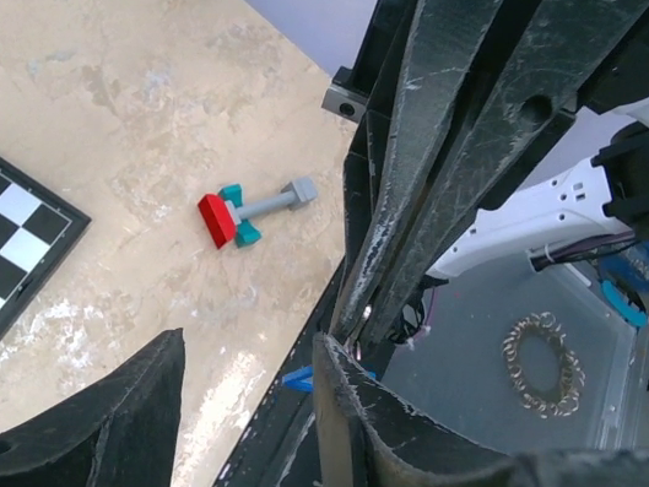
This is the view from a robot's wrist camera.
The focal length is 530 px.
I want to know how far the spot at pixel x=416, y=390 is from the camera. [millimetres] Close to 717 mm.
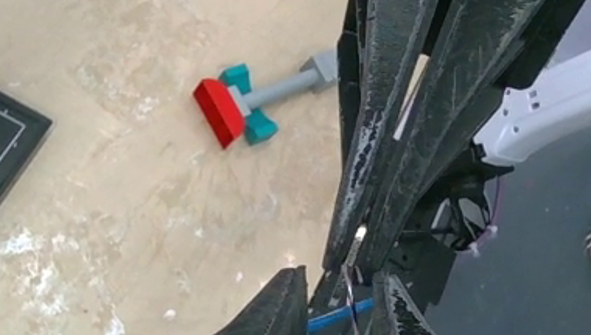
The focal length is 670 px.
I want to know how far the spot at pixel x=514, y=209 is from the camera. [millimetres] Close to 768 mm.
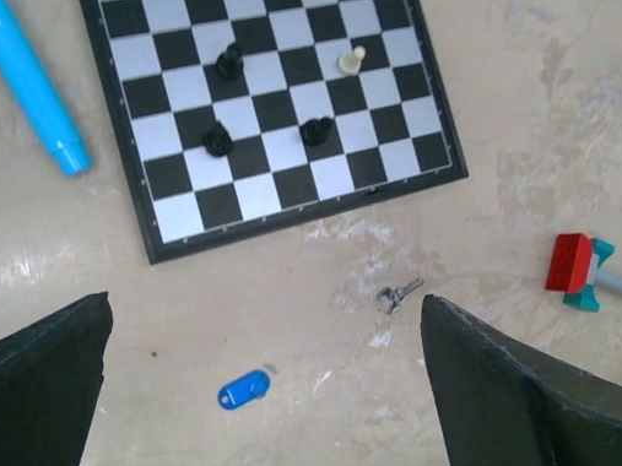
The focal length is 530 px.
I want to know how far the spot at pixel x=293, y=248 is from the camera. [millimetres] Close to 493 mm.
